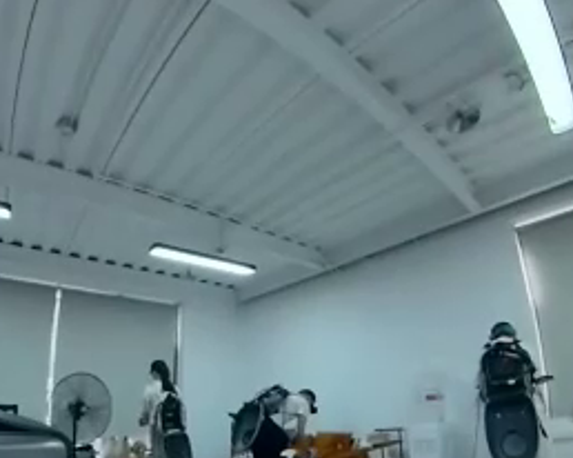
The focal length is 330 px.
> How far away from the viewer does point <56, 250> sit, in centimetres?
367.4
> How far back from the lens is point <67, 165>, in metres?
2.392
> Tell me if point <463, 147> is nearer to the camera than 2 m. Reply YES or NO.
NO
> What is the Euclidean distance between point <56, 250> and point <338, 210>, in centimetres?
336.0
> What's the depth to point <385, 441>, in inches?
103.3
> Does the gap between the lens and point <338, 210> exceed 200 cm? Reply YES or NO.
YES
